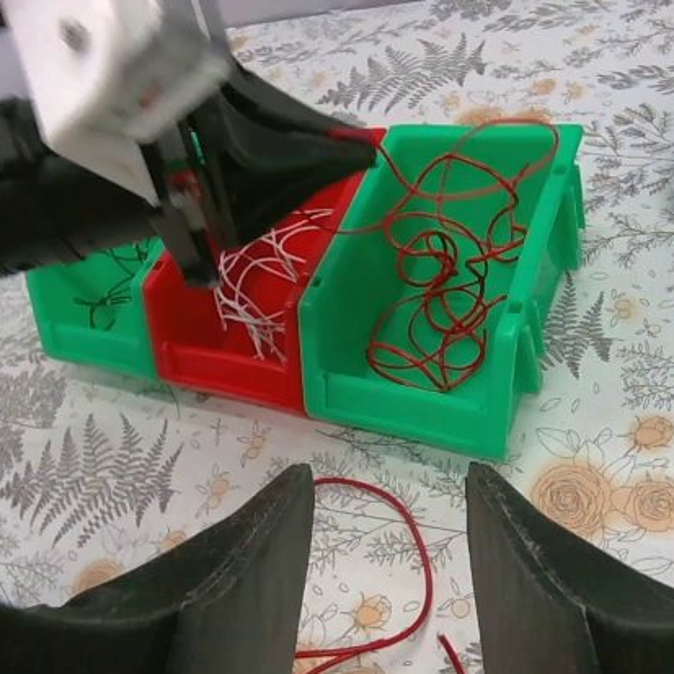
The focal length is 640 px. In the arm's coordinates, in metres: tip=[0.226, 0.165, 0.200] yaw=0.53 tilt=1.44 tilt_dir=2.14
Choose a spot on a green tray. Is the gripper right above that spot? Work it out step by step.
Green tray: at (354, 284)
Where the gripper would land: (524, 640)
Error right in the picture ≈ -0.068 m
Error up in the picture ≈ 0.191 m
Picture right, in the arm's axes = (cos(yaw), sin(yaw)) = (cos(0.53), sin(0.53)) = (0.863, 0.506)
Picture up, in the arm's axes = (-sin(yaw), cos(yaw)) = (-0.506, 0.863)
Move = error right * picture right + error up * picture up = -0.068 * (0.863, 0.506) + 0.191 * (-0.506, 0.863) = (-0.155, 0.130) m
New position = tip + move = (0.226, 0.165) + (-0.155, 0.130) = (0.071, 0.295) m
Length of the move = sqrt((-0.155)^2 + 0.130^2) = 0.202 m
Lined up (within 0.02 m)? 0.202 >= 0.02, so no
